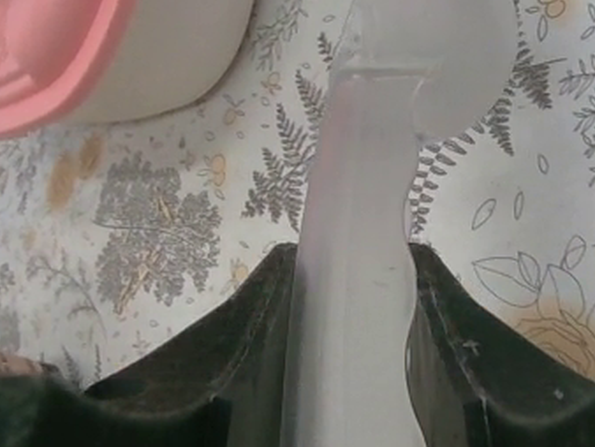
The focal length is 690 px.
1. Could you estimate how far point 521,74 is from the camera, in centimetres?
Looks like 22.0 centimetres.
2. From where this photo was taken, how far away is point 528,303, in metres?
Maybe 0.209 metres.
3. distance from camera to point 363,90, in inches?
It's roughly 6.2 inches from the lens.
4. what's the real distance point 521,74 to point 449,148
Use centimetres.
About 3.6 centimetres, straight-line.
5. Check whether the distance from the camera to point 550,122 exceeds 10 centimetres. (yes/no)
yes
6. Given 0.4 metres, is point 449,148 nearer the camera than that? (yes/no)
yes
